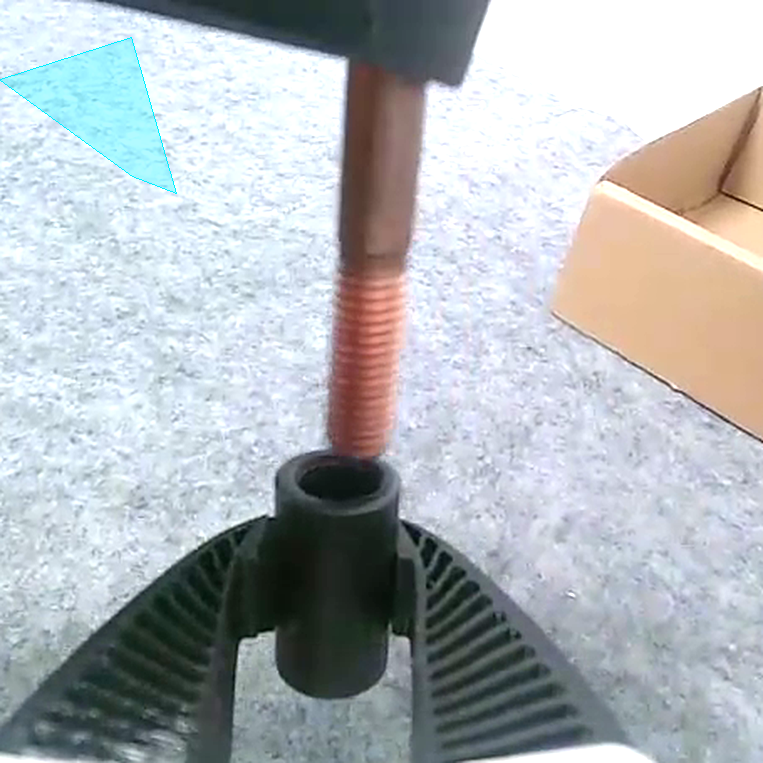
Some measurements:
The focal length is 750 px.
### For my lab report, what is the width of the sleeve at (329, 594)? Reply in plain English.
The breadth of the sleeve at (329, 594) is about 0.9 inches.

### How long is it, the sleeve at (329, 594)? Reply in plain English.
The estimate for the length of the sleeve at (329, 594) is 1.6 inches.

